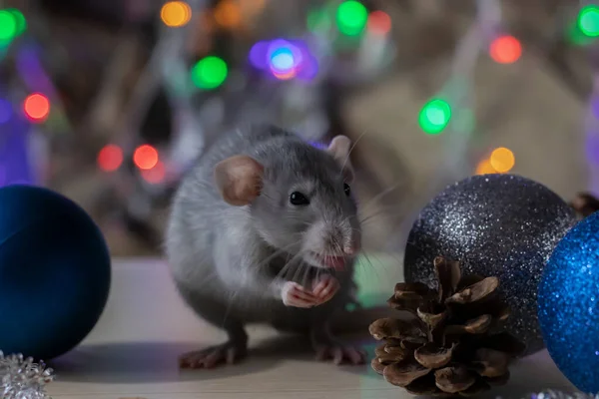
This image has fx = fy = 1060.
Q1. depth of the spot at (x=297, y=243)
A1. 0.431 m

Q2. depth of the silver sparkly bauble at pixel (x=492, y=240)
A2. 0.428 m

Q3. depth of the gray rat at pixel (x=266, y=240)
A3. 0.440 m

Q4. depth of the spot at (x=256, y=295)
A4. 0.453 m

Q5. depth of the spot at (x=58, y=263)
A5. 0.430 m

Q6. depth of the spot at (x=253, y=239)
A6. 0.442 m

